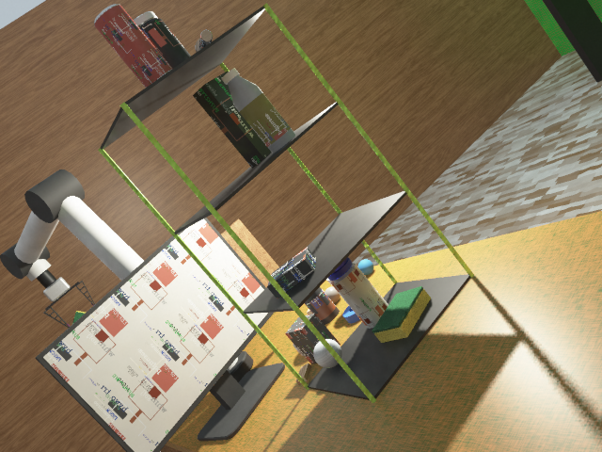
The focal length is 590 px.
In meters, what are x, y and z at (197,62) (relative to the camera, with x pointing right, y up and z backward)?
(-0.174, 0.272, -0.987)

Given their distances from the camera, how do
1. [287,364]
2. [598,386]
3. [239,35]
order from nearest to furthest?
[598,386] < [239,35] < [287,364]

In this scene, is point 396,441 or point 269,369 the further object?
point 269,369

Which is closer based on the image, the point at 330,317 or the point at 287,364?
the point at 287,364

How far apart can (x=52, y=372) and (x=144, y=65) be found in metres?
0.623

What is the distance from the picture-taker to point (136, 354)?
1.248 metres

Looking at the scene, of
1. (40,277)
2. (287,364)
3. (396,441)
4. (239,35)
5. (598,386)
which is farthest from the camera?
(40,277)

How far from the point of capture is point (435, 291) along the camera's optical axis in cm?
114.8

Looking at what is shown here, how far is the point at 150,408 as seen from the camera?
1.230 metres

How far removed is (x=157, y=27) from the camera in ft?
3.393

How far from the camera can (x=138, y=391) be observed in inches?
48.31

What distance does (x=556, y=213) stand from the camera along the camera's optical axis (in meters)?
2.665

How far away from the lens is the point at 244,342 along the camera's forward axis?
1.410 m

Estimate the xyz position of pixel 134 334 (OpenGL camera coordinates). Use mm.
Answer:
(-354, -231, -1259)

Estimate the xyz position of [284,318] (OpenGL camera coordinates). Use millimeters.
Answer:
(-47, -263, -1678)

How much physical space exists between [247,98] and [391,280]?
546 mm

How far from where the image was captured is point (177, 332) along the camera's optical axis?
1.317 metres

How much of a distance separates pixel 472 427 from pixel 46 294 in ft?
4.825

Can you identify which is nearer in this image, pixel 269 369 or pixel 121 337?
pixel 121 337

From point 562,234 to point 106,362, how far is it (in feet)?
2.973

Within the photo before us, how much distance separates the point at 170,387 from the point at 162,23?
2.430 feet

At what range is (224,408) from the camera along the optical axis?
54.57 inches

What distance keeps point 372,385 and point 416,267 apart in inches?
15.33
